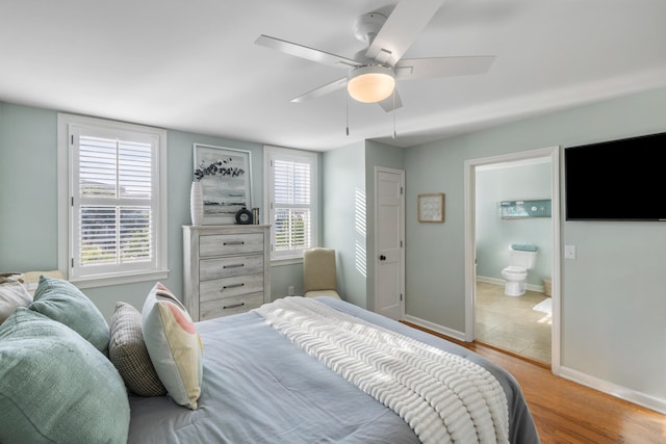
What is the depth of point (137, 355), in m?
1.21
